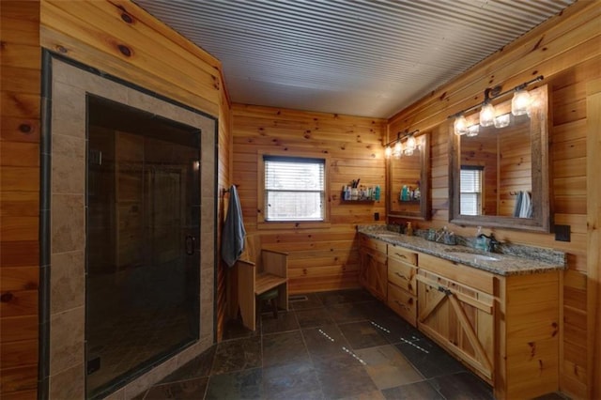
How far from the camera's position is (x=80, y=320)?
51.2 inches

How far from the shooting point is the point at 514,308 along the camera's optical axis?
1.48 metres

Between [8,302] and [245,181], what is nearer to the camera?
[8,302]

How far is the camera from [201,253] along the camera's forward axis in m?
2.01

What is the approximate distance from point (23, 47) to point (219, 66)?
1.35 metres

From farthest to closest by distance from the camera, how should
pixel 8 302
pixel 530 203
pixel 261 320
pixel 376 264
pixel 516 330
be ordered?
pixel 376 264
pixel 261 320
pixel 530 203
pixel 516 330
pixel 8 302

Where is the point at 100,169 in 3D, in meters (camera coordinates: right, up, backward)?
(-2.15, 0.33, -2.39)

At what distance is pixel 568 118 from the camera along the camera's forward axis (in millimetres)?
1599

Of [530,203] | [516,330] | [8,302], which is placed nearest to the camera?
[8,302]

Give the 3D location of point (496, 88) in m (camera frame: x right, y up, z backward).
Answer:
(1.83, 1.04, -2.07)

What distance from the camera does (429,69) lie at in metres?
2.33

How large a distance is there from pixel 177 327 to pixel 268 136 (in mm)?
2527

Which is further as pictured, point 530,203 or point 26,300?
point 530,203

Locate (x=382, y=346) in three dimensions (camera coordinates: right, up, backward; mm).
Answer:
(763, -1365, -2057)

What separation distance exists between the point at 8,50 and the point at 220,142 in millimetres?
1345

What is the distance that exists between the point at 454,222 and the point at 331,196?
1592 mm

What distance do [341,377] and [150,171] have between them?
9.84 feet

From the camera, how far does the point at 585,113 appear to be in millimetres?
1510

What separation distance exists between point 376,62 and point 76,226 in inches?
107

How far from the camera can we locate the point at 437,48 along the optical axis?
78.3 inches

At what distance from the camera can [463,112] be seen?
2.34 m

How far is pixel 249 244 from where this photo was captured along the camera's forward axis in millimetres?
2854

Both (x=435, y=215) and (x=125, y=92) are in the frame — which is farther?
(x=435, y=215)
